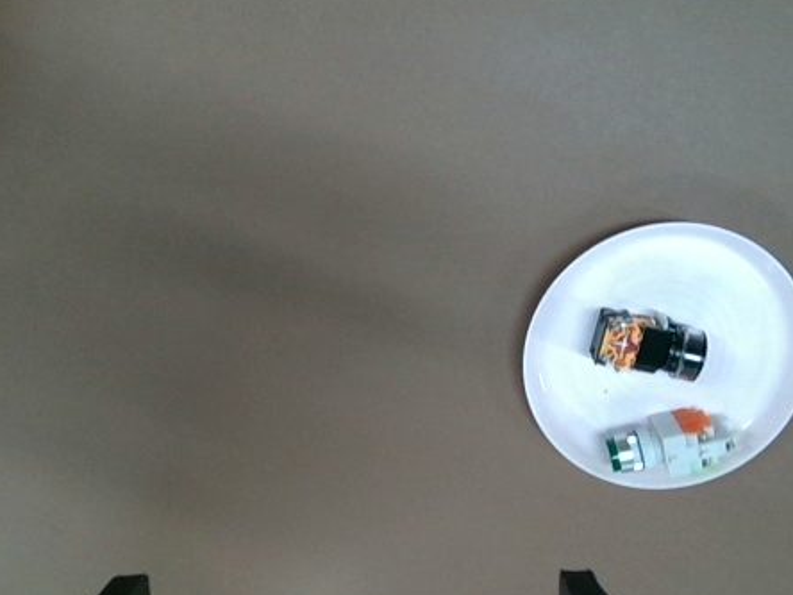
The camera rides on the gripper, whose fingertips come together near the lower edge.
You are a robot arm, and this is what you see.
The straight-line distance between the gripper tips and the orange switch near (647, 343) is 12.7 in.
